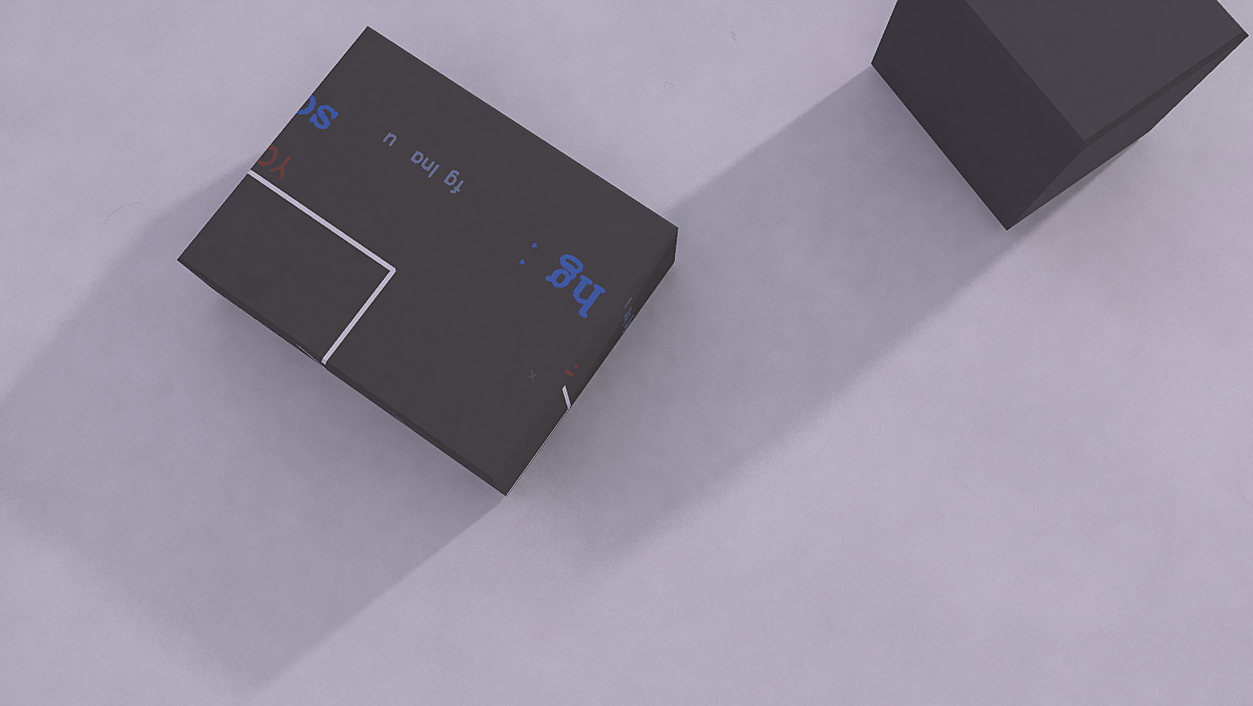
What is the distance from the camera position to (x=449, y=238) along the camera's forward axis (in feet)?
0.843

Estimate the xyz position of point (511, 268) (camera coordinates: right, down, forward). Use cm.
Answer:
(-2.6, -1.9, 25.5)

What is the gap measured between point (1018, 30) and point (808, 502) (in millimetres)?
114

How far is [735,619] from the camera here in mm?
263

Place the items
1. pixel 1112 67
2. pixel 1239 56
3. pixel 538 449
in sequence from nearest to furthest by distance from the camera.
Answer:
pixel 1112 67 < pixel 538 449 < pixel 1239 56

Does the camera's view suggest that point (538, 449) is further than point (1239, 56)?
No

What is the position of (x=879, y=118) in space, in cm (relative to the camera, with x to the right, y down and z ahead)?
(6.4, -5.9, 29.2)

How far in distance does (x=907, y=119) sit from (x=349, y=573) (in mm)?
176

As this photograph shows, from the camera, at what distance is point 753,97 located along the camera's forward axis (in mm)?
294

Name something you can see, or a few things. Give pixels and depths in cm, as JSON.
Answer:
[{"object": "box", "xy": [435, 257], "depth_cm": 25.6}]

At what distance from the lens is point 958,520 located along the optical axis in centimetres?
26.8

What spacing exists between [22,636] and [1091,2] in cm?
27.5

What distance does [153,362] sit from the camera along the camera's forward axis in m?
0.278

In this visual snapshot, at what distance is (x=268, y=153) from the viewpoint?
262 millimetres

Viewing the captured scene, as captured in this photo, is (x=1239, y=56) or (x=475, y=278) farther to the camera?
(x=1239, y=56)

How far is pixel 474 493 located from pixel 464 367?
36 millimetres

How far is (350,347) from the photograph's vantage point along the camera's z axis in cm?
25.1

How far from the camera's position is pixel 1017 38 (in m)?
0.241
